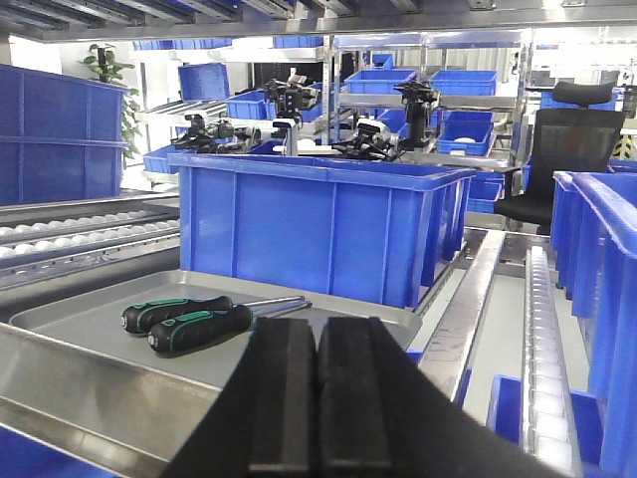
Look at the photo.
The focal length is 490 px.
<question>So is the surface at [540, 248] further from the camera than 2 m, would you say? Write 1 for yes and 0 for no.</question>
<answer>0</answer>
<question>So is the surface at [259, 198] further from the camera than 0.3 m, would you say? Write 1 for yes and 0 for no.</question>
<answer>1</answer>
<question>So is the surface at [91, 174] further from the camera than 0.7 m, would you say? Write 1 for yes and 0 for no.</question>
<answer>1</answer>
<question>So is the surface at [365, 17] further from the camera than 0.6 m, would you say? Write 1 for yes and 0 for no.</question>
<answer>1</answer>
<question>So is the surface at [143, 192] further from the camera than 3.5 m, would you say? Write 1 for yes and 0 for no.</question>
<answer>0</answer>
